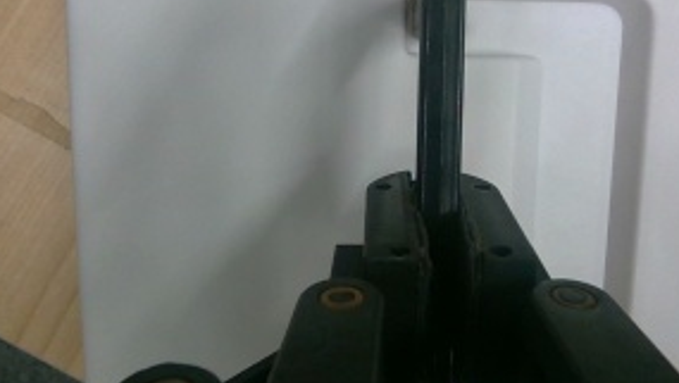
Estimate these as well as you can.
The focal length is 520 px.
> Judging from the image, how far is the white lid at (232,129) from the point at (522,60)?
10.7cm
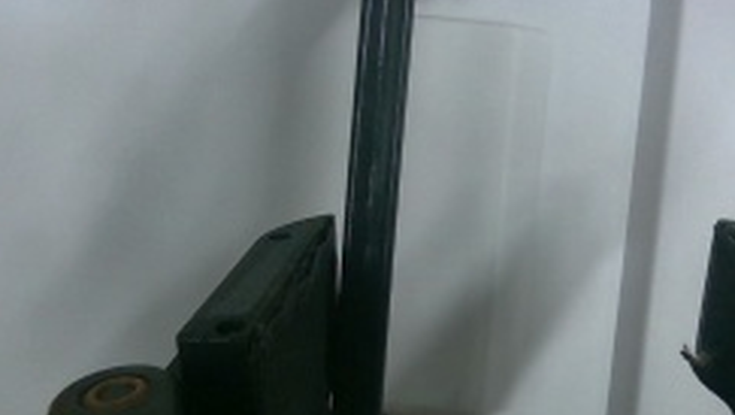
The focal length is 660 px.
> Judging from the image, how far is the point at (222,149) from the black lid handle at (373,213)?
6.8cm
